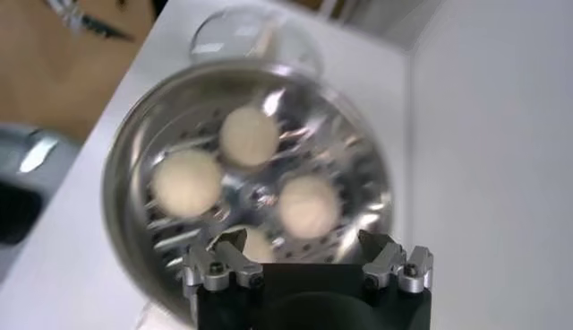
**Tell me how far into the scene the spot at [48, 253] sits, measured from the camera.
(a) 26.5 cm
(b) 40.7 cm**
b

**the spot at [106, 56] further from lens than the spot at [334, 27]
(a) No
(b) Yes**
b

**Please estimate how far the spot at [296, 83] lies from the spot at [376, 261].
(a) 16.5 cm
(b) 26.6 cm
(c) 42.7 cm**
b

